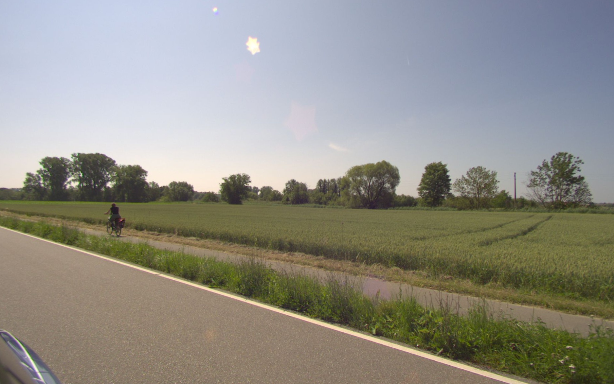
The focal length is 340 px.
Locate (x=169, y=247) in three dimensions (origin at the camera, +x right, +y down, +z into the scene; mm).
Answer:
(-5521, 2171, 13479)

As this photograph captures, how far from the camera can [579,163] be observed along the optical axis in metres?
74.7

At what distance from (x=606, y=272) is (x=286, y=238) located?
9.03m

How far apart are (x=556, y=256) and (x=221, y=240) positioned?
11.6m

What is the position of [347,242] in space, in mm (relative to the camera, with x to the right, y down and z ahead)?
(1326, 1609, 11113)

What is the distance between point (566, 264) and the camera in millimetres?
7757

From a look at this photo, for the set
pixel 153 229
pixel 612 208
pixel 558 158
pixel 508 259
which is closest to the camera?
pixel 508 259

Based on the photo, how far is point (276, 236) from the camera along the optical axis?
13.5 metres

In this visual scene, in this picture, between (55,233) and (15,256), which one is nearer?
(15,256)

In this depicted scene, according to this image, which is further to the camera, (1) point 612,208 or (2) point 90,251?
(1) point 612,208

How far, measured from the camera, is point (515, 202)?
80.6 metres

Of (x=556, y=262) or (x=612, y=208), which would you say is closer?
(x=556, y=262)

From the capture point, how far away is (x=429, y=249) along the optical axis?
10.1 meters

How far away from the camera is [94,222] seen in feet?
80.5

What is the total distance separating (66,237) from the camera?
1206cm

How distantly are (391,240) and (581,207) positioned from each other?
7418cm

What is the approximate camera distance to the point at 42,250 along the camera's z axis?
10.1 metres

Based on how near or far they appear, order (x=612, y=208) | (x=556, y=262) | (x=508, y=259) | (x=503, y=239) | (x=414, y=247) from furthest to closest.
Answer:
(x=612, y=208) > (x=503, y=239) > (x=414, y=247) > (x=508, y=259) > (x=556, y=262)

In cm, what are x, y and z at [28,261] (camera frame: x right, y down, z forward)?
(-691, 166, 822)

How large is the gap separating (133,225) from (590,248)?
22102 mm

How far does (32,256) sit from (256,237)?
7082mm

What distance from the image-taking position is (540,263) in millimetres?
7846

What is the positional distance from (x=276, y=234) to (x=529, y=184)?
3352 inches
